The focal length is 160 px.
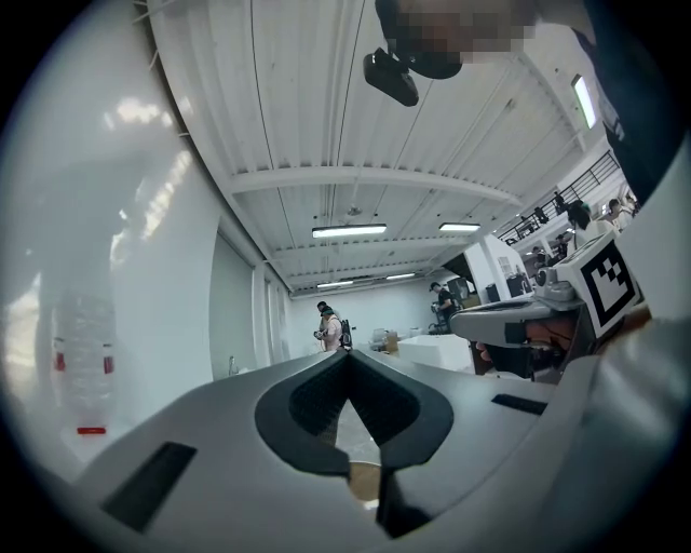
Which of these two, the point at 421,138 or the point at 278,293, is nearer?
the point at 421,138

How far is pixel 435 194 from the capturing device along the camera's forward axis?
7.748ft

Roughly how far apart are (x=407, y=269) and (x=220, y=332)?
5117 mm

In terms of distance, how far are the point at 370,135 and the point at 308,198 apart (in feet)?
3.737

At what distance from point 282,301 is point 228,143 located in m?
4.029

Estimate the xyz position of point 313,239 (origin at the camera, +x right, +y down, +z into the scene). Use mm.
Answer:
(-644, -691, 3131)

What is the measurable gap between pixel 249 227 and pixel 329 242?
1.634 m

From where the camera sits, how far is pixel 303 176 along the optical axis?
61.34 inches

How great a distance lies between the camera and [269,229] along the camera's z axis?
255.8cm

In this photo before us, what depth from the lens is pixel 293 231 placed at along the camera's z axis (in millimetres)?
2754

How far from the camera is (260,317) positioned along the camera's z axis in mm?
2744

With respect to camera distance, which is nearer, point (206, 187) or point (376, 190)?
point (206, 187)

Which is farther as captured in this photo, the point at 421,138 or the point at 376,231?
the point at 376,231

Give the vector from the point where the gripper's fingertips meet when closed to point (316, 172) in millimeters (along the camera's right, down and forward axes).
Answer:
(-330, -1171, 1489)

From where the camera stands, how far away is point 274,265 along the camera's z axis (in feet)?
11.321

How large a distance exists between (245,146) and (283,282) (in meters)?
3.841

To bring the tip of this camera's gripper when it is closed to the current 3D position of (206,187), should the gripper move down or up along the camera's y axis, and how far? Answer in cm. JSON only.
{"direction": "up", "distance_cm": 94.4}

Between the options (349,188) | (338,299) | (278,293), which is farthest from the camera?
(338,299)

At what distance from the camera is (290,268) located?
4.168 m

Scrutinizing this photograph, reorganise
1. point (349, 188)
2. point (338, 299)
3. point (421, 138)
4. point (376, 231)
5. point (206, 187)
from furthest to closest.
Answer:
point (338, 299)
point (376, 231)
point (349, 188)
point (421, 138)
point (206, 187)

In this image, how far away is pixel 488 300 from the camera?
13.423 ft

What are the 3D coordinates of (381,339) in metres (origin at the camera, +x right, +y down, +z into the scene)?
(1.176, 2.188, 5.150)

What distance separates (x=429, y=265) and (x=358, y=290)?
8.499 feet

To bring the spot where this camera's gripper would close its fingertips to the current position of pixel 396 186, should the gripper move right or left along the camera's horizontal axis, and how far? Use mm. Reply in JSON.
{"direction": "right", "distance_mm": 712}

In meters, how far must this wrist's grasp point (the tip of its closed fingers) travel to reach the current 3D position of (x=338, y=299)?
5.145

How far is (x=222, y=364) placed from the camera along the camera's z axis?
145.6cm

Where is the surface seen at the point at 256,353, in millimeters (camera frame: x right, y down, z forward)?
(-1587, 1407, 2498)
